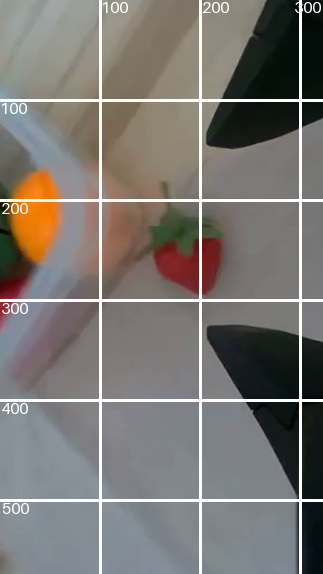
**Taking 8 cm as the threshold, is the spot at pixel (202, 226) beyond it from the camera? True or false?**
True.

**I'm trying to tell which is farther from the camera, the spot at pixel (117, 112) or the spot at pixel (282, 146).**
The spot at pixel (117, 112).

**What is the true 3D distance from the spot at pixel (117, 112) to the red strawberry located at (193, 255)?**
Approximately 9.4 cm.

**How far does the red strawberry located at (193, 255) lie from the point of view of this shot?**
Approximately 16.6 cm.

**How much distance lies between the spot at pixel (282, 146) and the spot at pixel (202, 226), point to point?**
Approximately 5.1 cm.

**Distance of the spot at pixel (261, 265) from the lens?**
Approximately 17.2 cm.

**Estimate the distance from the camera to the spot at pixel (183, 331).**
Approximately 19.2 cm.

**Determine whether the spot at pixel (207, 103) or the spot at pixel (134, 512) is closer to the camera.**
The spot at pixel (207, 103).

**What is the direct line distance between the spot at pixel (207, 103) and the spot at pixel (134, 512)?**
Approximately 22.9 cm.

